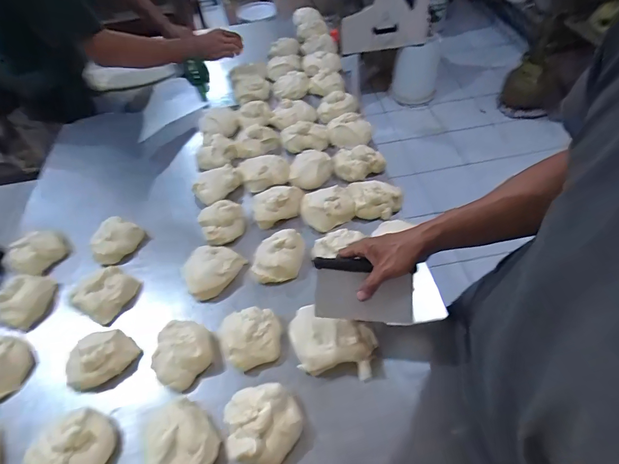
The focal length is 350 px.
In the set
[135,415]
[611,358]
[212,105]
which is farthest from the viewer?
[212,105]

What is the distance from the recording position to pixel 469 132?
2.26 meters

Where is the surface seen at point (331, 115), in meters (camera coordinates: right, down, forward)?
(0.062, -0.328, 0.981)

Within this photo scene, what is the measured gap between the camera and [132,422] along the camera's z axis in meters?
0.57

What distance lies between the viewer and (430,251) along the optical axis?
522 mm

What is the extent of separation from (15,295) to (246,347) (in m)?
0.49

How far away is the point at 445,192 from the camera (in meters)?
2.14

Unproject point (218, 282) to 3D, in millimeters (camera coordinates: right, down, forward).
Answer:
(-178, 99, 682)

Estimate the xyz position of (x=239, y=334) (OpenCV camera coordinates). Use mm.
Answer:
(-120, 176, 600)

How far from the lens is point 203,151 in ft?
2.94

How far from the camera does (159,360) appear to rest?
587 mm

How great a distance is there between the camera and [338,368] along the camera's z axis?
0.58 m

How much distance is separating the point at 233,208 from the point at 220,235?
65mm

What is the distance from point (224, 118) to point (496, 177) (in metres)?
1.83

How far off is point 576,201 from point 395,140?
207.7cm

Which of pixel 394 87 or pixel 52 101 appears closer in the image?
pixel 52 101

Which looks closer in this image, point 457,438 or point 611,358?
point 611,358

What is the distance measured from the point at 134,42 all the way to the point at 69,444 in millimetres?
940

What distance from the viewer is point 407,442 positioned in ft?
1.72

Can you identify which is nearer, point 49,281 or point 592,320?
point 592,320

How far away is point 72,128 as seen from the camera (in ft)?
3.52

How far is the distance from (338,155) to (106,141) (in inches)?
30.33

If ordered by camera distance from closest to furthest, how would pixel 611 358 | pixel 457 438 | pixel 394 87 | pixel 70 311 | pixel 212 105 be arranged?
1. pixel 611 358
2. pixel 457 438
3. pixel 70 311
4. pixel 212 105
5. pixel 394 87
